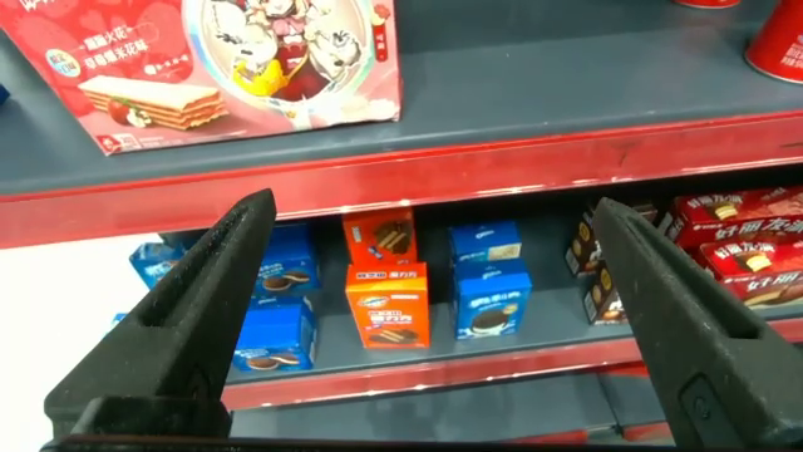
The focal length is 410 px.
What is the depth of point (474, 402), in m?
0.90
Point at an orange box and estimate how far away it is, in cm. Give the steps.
Pixel: (385, 288)
Endpoints: (352, 307), (428, 305)
Span in pixels = sqrt((428 - 352)**2 + (307 - 305)**2) = 76 px
Real span ~ 9.5 cm
Depth = focal length * real span / span in pixels = 410 * 9.5 / 76 = 51.2 cm
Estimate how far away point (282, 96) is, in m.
0.27
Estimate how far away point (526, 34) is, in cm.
38.0
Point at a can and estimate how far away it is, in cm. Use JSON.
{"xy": [773, 55], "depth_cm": 31.1}
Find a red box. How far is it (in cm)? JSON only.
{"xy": [173, 73], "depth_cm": 24.9}
